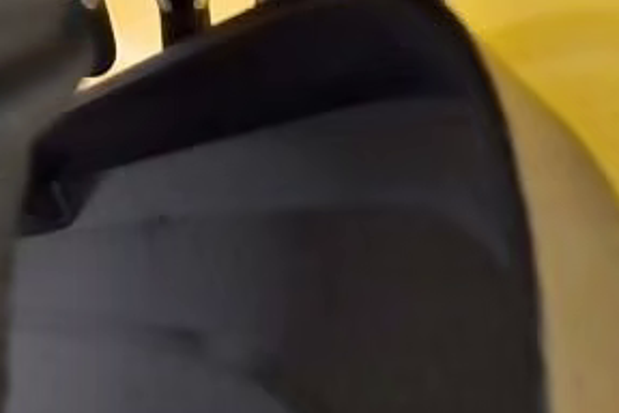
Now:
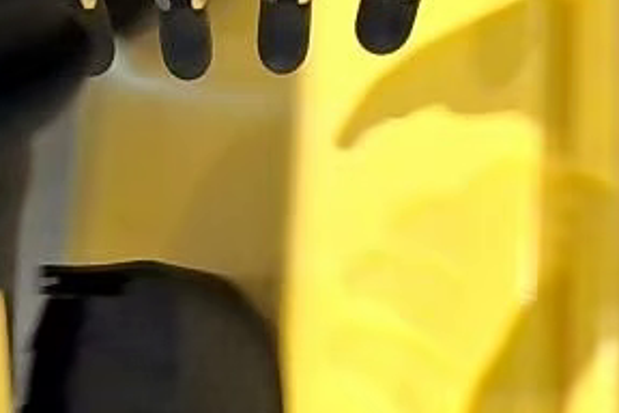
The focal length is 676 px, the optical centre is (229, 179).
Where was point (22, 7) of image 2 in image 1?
on the gripper
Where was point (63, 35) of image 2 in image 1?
on the gripper
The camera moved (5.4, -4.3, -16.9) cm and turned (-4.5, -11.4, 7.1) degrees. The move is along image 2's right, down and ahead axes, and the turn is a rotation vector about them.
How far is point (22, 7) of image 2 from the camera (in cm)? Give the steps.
Same point in image 1: it moves with the camera, so can't triangulate
Estimated depth ≈ 5.5 cm
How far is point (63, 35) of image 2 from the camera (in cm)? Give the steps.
Same point in image 1: it moves with the camera, so can't triangulate
Estimated depth ≈ 6.1 cm
